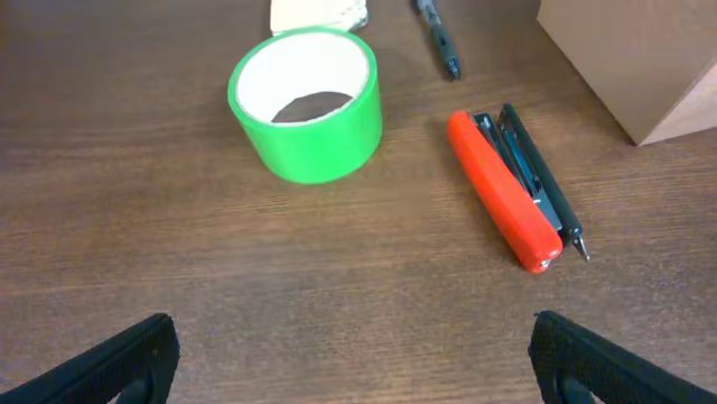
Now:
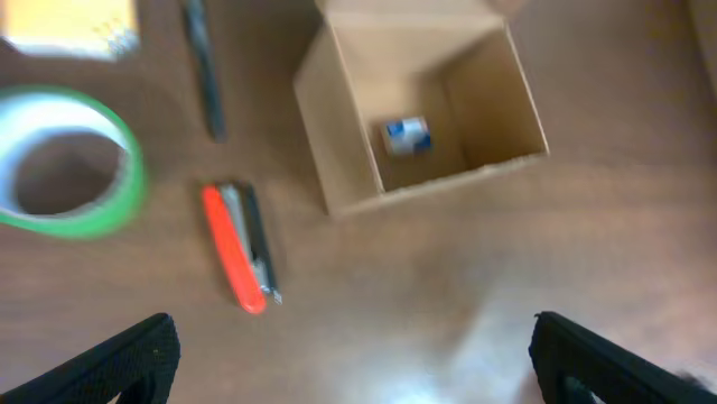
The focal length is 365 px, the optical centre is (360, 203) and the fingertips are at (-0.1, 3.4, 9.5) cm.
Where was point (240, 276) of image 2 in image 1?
[520, 214]
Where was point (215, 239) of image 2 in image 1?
[473, 173]
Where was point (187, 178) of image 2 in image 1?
[426, 121]
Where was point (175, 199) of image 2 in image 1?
[414, 141]
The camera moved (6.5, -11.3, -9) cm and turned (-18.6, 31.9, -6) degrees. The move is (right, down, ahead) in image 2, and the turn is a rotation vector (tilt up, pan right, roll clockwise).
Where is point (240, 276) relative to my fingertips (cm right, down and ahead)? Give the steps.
Match in image 1: (520, 214)
Lens distortion: small
With the camera's turn undone = (520, 214) rotated by (18.6, -31.9, 6) degrees = (312, 99)
Disparity in y = 99 − 276 = -177 px
Pixels from centre = 99 − 203 = -104 px
Depth = (focal length × move down − pixels from centre × move ahead) ÷ disparity = (365 × (-11.3) − (-104) × (-9)) ÷ (-177) = (-4124.5 − 936) ÷ (-177) = -5060.5 ÷ (-177) = 28.6 cm
Right of the camera = (x − centre x) × depth ÷ focal length = (240 − 360) × 28.6 ÷ 365 = -9.4 cm
Down from the camera = (y − centre y) × depth ÷ focal length = (276 − 203) × 28.6 ÷ 365 = 5.7 cm
Offset = (right, down, depth) − fingertips = (-9.4, 5.7, 28.6) − (-0.1, 3.4, 9.5) = (-9.3, 2.3, 19.1) cm
Between the fingers? no
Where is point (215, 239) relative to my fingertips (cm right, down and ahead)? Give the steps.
Match in image 1: (473, 173)
Lens distortion: small
With the camera's turn undone = (473, 173) rotated by (18.6, -31.9, 6) degrees = (273, 46)
Disparity in y = 46 − 239 = -193 px
Pixels from centre = 46 − 203 = -157 px
Depth = (focal length × move down − pixels from centre × move ahead) ÷ disparity = (365 × (-11.3) − (-157) × (-9)) ÷ (-193) = (-4124.5 − 1413) ÷ (-193) = -5537.5 ÷ (-193) = 28.7 cm
Right of the camera = (x − centre x) × depth ÷ focal length = (215 − 360) × 28.7 ÷ 365 = -11.4 cm
Down from the camera = (y − centre y) × depth ÷ focal length = (239 − 203) × 28.7 ÷ 365 = 2.8 cm
Offset = (right, down, depth) − fingertips = (-11.4, 2.8, 28.7) − (-0.1, 3.4, 9.5) = (-11.3, -0.6, 19.2) cm
Between the fingers? no
